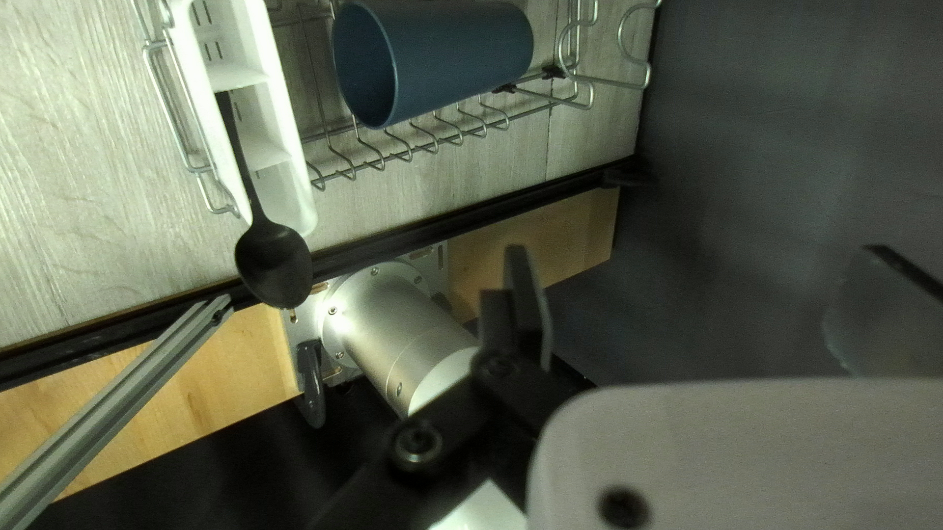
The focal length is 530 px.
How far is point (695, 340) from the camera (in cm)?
74.4
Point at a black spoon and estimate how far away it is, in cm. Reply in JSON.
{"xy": [272, 260], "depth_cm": 29.9}
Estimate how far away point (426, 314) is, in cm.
46.5
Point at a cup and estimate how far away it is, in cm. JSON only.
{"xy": [434, 51], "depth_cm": 37.5}
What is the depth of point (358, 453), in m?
0.81
